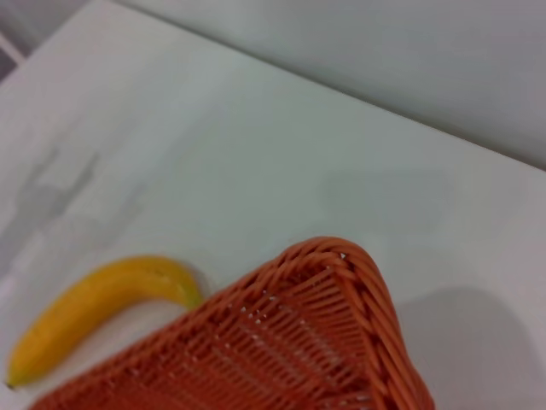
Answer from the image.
The real-world distance between pixel (x=374, y=19) and the banana at pixel (x=95, y=308) is approximately 32 centimetres.
The real-world distance between pixel (x=519, y=14) and pixel (x=188, y=277) is approximately 30 centimetres.
The real-world distance between pixel (x=206, y=184) and pixel (x=140, y=173) is approximately 8 centimetres.
The real-world distance between pixel (x=358, y=224) and pixel (x=439, y=361) is approximately 12 centimetres.
Pixel (x=140, y=173) is more remote from the camera than pixel (x=188, y=277) by 12 centimetres.
